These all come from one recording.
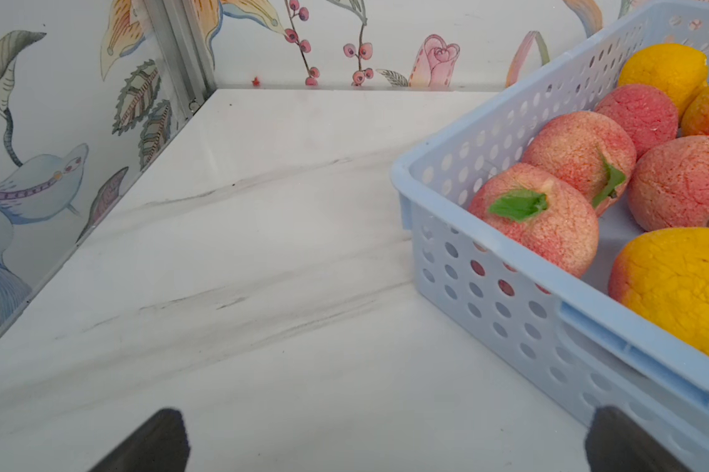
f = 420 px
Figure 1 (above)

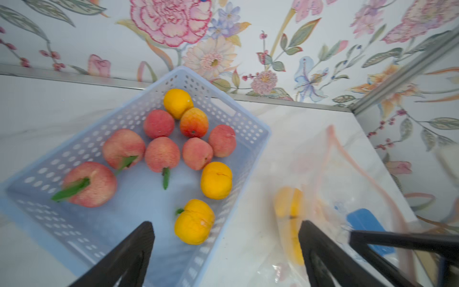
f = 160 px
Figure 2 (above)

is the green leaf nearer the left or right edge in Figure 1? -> Right
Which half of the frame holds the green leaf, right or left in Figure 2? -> Left
